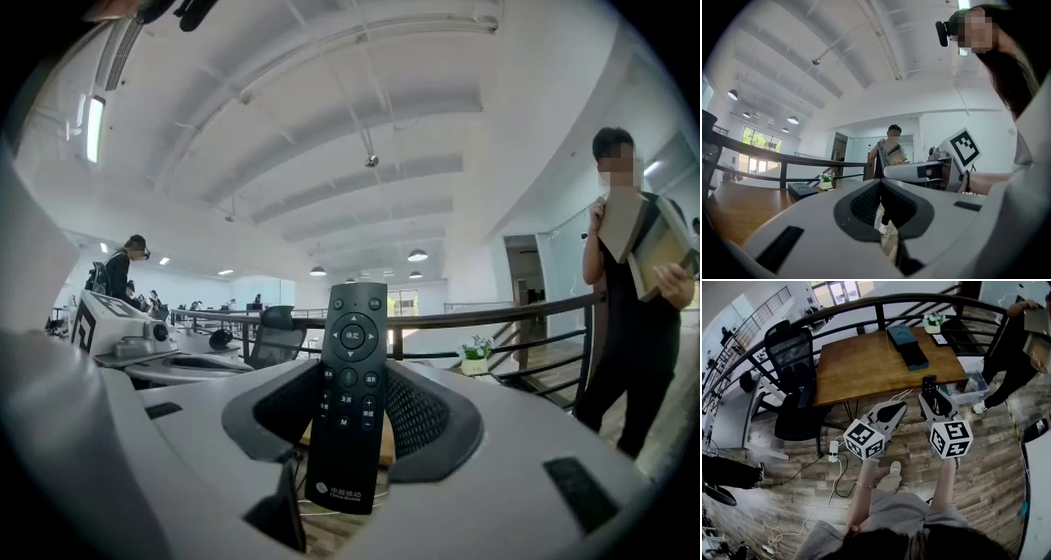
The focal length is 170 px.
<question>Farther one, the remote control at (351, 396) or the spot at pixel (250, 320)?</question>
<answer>the spot at pixel (250, 320)</answer>
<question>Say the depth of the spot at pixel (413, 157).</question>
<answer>2.64 meters</answer>
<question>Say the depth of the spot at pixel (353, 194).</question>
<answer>3.59 meters</answer>
